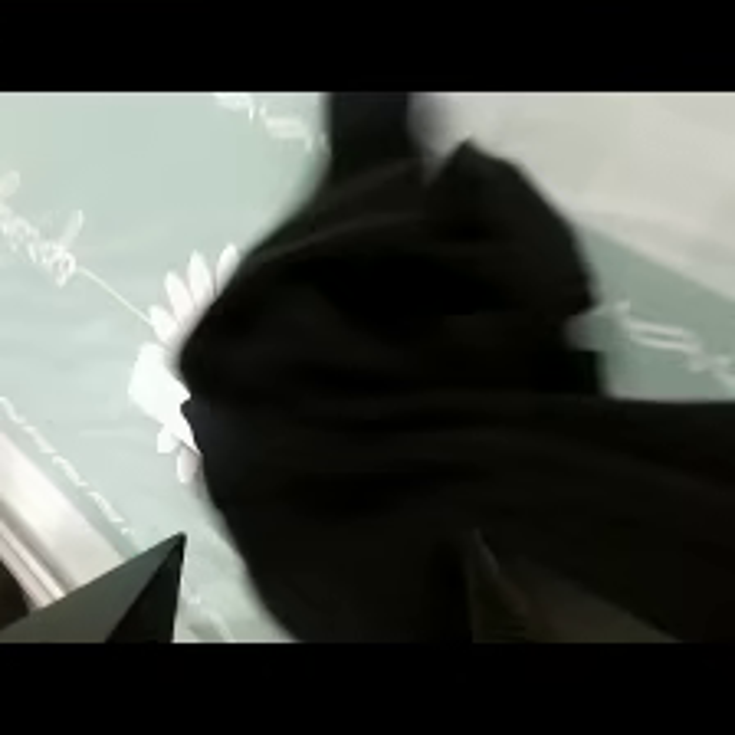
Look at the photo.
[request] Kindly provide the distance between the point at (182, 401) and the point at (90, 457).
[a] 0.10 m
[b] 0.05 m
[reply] [a]
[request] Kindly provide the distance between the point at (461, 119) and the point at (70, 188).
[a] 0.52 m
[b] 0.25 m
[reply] [b]
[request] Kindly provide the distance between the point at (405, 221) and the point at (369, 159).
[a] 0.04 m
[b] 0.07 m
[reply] [a]
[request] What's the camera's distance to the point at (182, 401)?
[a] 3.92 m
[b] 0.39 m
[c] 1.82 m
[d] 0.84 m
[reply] [b]
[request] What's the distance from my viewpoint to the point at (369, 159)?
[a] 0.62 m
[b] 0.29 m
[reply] [b]
